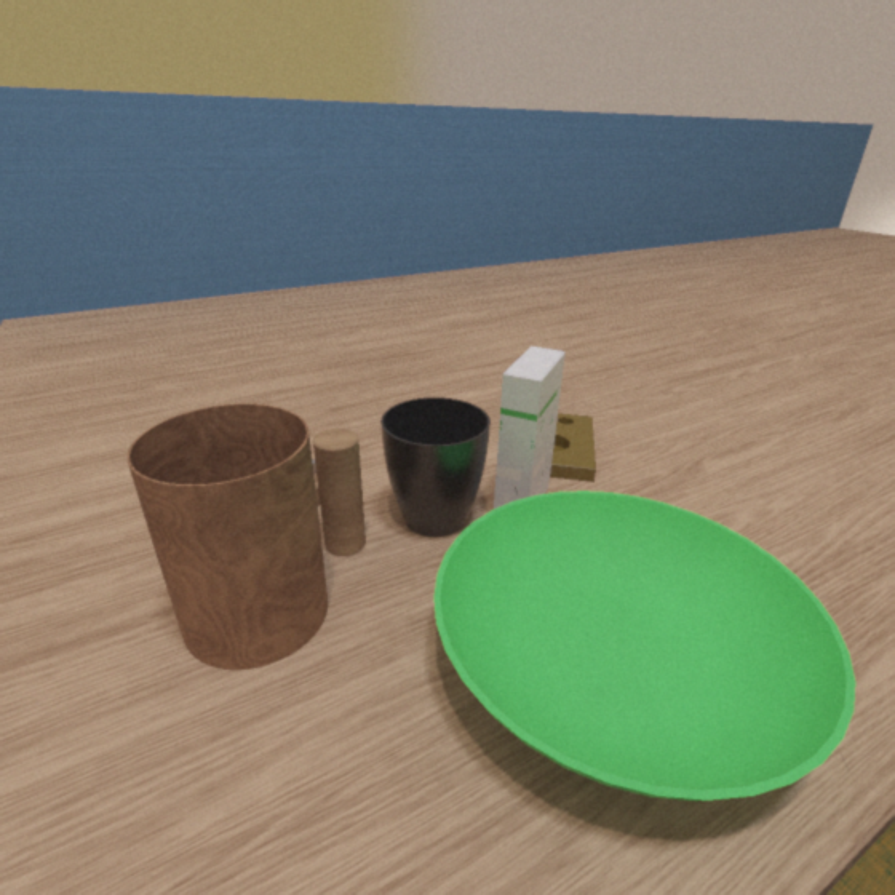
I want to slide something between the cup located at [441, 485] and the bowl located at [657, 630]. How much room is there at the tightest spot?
approximately 0.9 inches
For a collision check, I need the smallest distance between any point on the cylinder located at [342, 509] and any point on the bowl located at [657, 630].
approximately 2.6 inches
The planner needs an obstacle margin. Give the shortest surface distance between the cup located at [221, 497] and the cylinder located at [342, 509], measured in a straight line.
approximately 0.7 inches
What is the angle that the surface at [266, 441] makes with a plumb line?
approximately 0°
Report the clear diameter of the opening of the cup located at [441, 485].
approximately 2.4 inches
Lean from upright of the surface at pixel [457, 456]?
approximately 2°
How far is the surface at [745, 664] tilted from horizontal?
approximately 29°
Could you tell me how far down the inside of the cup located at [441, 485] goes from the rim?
approximately 2.7 inches
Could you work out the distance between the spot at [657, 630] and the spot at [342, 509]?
approximately 7.0 inches
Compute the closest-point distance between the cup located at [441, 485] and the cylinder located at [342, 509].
approximately 0.6 inches
